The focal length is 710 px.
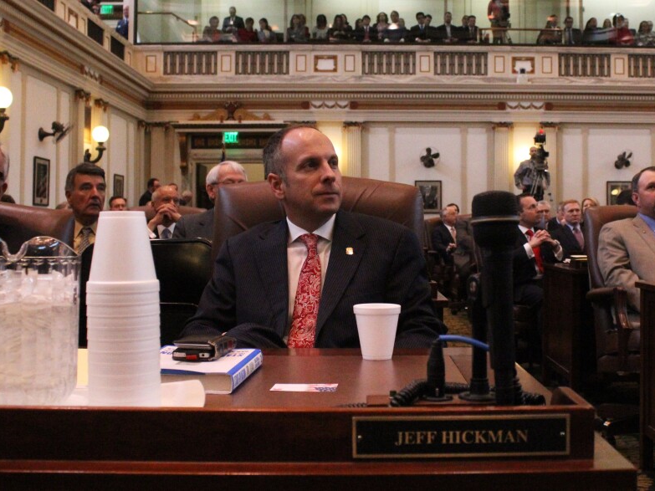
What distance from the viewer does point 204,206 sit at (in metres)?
13.6

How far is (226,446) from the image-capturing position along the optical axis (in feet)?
2.42

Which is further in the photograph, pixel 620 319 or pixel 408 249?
pixel 620 319

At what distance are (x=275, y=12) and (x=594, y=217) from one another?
12478mm

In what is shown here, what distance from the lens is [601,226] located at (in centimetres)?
393

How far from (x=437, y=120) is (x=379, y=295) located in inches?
441

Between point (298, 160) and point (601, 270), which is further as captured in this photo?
point (601, 270)

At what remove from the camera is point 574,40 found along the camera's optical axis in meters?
13.8

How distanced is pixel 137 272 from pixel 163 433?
187 millimetres

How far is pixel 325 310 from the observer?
1.91 metres

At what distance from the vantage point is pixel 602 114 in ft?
42.3

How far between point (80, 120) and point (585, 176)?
8834 millimetres

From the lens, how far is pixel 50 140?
28.5ft

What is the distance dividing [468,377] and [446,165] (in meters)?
12.1

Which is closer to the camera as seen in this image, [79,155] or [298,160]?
[298,160]

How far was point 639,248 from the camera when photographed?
369 centimetres

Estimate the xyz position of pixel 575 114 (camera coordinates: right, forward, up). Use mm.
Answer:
(4474, 12859, 2366)

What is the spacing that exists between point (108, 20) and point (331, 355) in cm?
1344

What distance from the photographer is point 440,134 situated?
12868mm

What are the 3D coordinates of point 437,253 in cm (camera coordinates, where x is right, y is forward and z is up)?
(139, 893, -11)

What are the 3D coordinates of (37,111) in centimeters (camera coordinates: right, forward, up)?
(-343, 830, 158)

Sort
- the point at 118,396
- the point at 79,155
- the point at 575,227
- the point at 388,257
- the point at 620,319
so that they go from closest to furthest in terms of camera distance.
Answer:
the point at 118,396, the point at 388,257, the point at 620,319, the point at 575,227, the point at 79,155

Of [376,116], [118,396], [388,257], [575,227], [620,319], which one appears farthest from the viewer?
[376,116]
